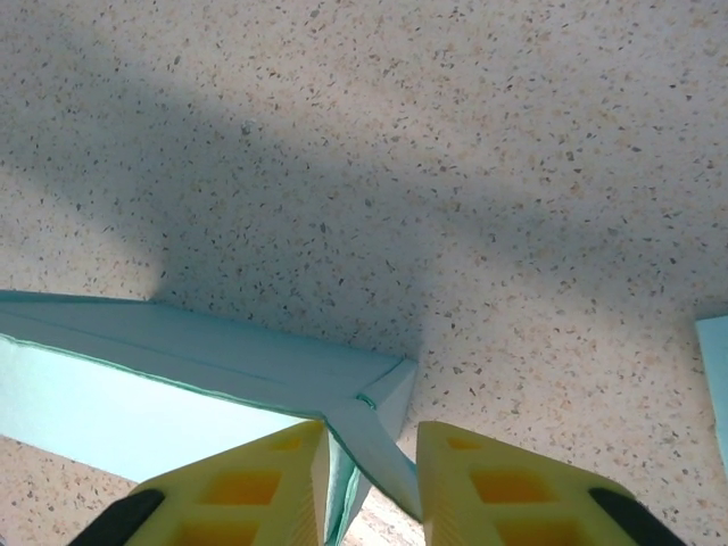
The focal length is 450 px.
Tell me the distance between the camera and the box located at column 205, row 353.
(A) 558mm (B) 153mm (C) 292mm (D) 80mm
B
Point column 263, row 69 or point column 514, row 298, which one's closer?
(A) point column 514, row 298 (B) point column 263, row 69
A
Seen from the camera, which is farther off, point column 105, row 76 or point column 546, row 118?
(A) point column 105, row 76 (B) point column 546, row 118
A
